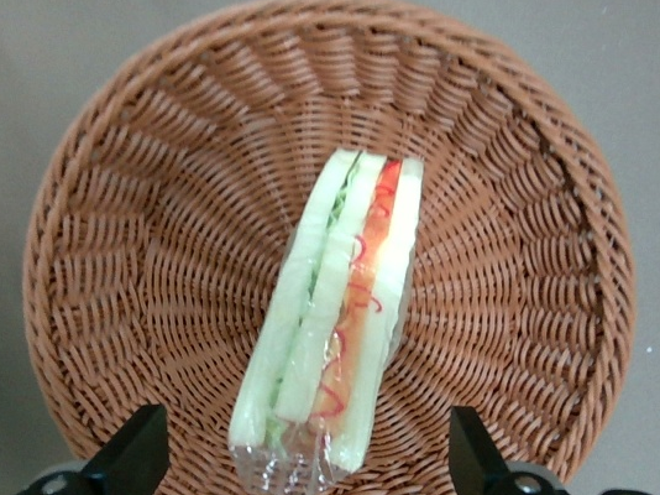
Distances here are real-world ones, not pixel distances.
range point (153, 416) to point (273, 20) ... 16.8 cm.
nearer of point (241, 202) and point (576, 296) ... Point (576, 296).
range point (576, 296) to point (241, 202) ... 18.0 cm.
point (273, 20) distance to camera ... 21.3 cm.
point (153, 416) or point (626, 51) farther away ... Point (626, 51).
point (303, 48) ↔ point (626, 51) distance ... 17.6 cm.
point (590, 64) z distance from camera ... 25.8 cm.
